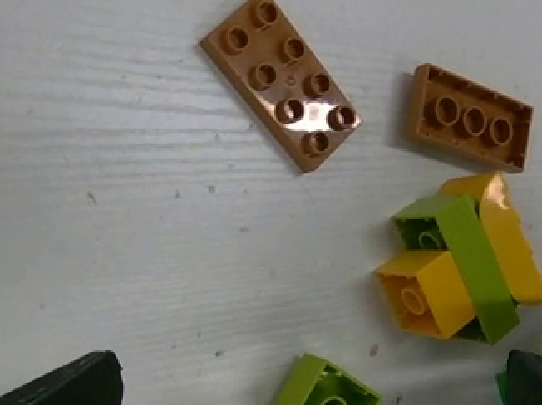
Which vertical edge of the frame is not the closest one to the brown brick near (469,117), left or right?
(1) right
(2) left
2

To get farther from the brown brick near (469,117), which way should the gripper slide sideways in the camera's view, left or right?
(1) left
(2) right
1

